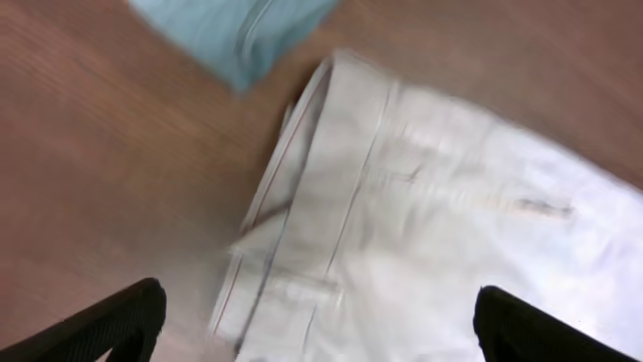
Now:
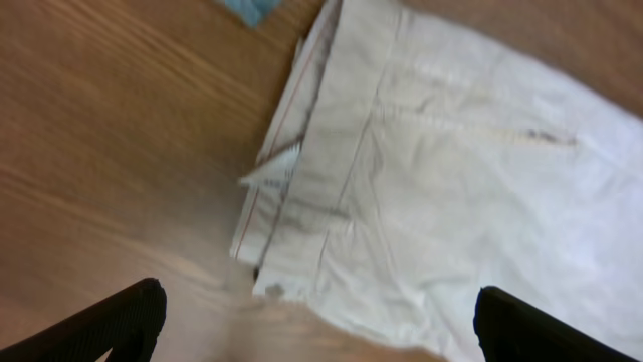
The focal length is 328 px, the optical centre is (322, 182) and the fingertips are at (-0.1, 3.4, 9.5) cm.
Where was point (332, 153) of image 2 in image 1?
[320, 220]
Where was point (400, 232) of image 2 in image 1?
[392, 305]
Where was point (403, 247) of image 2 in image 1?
[395, 320]
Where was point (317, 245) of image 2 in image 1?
[304, 319]
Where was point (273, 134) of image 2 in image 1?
[259, 199]
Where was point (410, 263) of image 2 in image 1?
[404, 337]
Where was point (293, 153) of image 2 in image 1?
[280, 221]
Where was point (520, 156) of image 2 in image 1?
[516, 225]
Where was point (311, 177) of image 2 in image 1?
[298, 246]
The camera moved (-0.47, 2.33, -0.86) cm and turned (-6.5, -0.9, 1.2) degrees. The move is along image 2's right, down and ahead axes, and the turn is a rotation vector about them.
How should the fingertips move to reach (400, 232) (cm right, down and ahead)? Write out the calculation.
In image 1: (392, 305)
Lens distortion: small
Without the rotation = (392, 305) rotated by (6.5, 0.9, -1.2) degrees = (397, 263)
Parallax in y = 263 - 232 = 31 px
Pixels from centre = 263 - 182 = 81 px
Depth = (focal length · move down - pixels from centre · move ahead) / parallax = (328 · 2.33 - 81 · (-0.86)) / 31 = (764.24 - (-69.66)) / 31 = 833.9 / 31 = 26.9 cm
Right of the camera = (x - centre x) · depth / focal length = (400 - 322) · 26.9 / 328 = 6.4 cm
Down from the camera = (y - centre y) · depth / focal length = (232 - 182) · 26.9 / 328 = 4.1 cm
From the fingertips = (right, down, depth) - fingertips = (6.4, 4.1, 26.9) - (-0.1, 3.4, 9.5) = (6.5, 0.7, 17.4) cm
Is that point where the fingertips would close? no
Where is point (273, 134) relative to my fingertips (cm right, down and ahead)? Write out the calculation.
In image 1: (259, 199)
Lens distortion: small
Without the rotation = (259, 199) rotated by (6.5, 0.9, -1.2) degrees = (264, 163)
Parallax in y = 163 - 134 = 29 px
Pixels from centre = 163 - 182 = -19 px
Depth = (focal length · move down - pixels from centre · move ahead) / parallax = (328 · 2.33 - (-19) · (-0.86)) / 29 = (764.24 - 16.34) / 29 = 747.9 / 29 = 25.8 cm
Right of the camera = (x - centre x) · depth / focal length = (273 - 322) · 25.8 / 328 = -3.9 cm
Down from the camera = (y - centre y) · depth / focal length = (134 - 182) · 25.8 / 328 = -3.8 cm
From the fingertips = (right, down, depth) - fingertips = (-3.9, -3.8, 25.8) - (-0.1, 3.4, 9.5) = (-3.8, -7.2, 16.3) cm
Is that point where the fingertips would close? no
